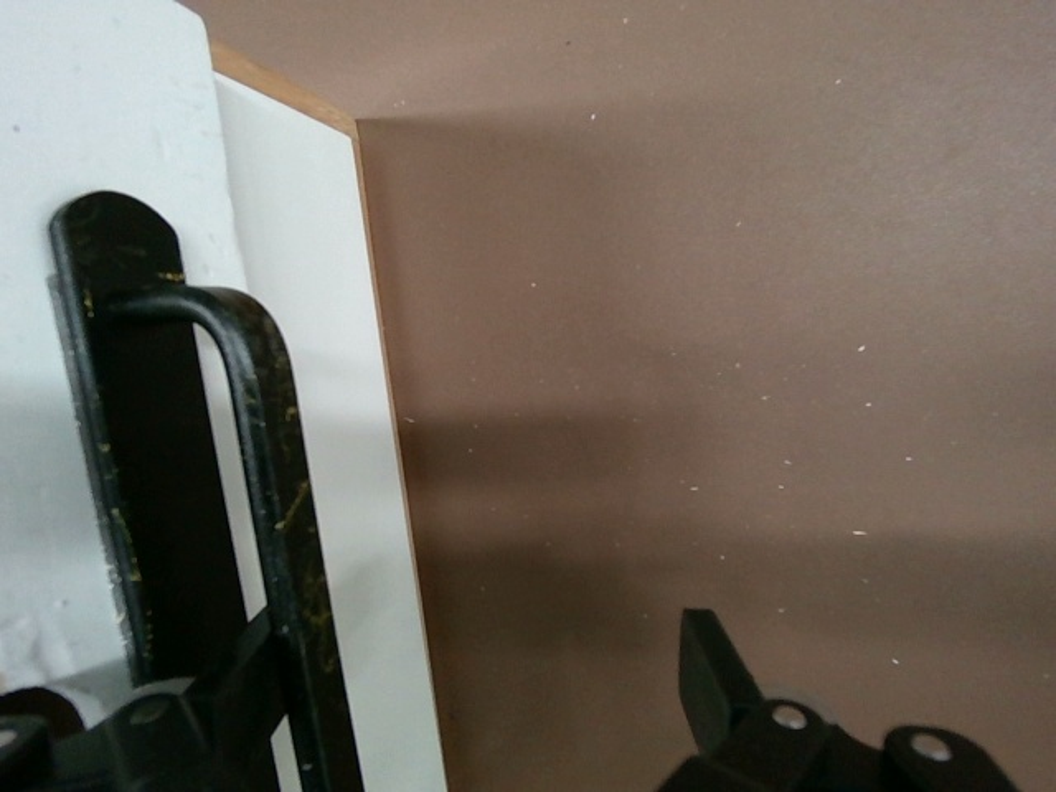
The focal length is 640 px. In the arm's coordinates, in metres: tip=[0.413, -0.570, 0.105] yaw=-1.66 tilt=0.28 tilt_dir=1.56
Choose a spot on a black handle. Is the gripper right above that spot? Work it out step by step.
Black handle: at (264, 462)
Where the gripper would land: (583, 518)
Offset right in the image ≈ -0.026 m
Offset up in the image ≈ 0.057 m
Image right, in the arm's axes = (cos(yaw), sin(yaw)) = (cos(-1.66), sin(-1.66)) = (-0.089, -0.996)
Image up, in the arm's axes = (-sin(yaw), cos(yaw)) = (0.996, -0.089)
Move = offset right × image right + offset up × image up = -0.026 × (-0.089, -0.996) + 0.057 × (0.996, -0.089) = (0.059, 0.021) m
Goal = tip + move = (0.413, -0.570) + (0.059, 0.021) = (0.472, -0.549) m
Length of the move = √(0.059² + 0.021²) = 0.063 m
Lined up (within 0.02 m)? 0.063 ≥ 0.02, so no
